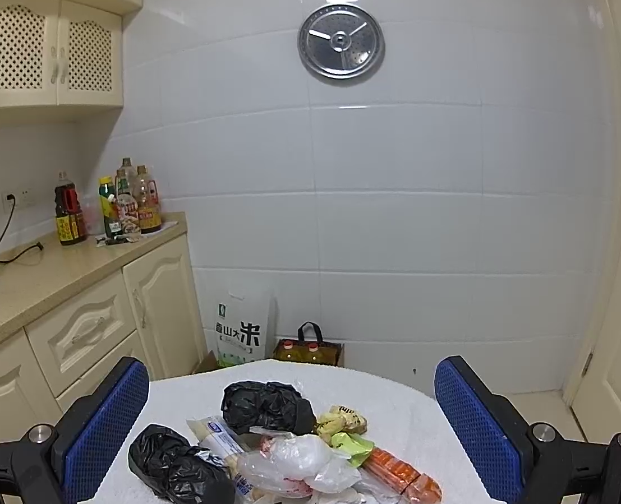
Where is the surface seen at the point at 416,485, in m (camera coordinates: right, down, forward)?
(0.117, 0.245, 0.291)

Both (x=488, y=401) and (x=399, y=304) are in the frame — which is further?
(x=399, y=304)

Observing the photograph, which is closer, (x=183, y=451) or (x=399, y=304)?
(x=183, y=451)

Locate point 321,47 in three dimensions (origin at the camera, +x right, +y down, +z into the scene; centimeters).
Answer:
(4.9, -69.8, 102.7)

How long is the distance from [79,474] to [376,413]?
1.493ft

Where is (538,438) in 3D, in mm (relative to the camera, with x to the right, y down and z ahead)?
(57, 45, 62)

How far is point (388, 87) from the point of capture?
1039 millimetres

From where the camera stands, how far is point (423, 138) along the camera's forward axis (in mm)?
1069

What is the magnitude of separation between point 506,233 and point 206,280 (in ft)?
3.898

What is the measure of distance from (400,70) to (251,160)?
0.619m

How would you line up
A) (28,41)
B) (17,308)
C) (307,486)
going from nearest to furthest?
(307,486), (17,308), (28,41)

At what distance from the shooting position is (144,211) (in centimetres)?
120.0

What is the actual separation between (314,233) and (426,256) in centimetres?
41.1

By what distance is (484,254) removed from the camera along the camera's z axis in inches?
44.85

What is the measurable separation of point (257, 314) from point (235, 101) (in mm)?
796

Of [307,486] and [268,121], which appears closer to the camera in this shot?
[307,486]

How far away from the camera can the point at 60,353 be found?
2.313ft

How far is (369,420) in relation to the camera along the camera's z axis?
434 millimetres

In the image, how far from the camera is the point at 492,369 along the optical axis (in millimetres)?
1268

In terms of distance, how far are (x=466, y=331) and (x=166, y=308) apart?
1.169m

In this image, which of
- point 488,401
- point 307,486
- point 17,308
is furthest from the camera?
point 17,308

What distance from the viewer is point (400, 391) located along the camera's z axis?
0.488 meters

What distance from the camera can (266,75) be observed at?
1.094 metres
